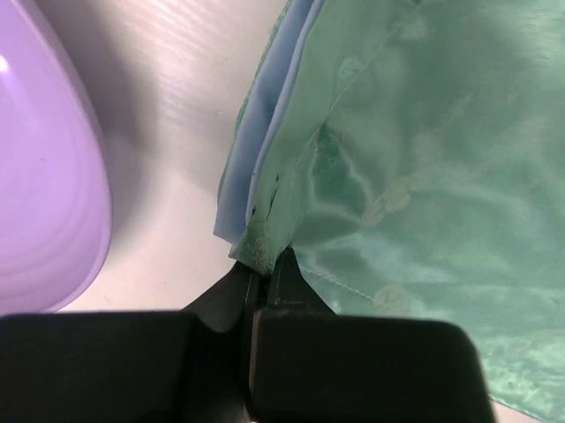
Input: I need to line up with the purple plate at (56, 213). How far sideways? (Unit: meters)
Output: left: 0.087
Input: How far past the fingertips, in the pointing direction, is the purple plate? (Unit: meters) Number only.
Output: 0.007
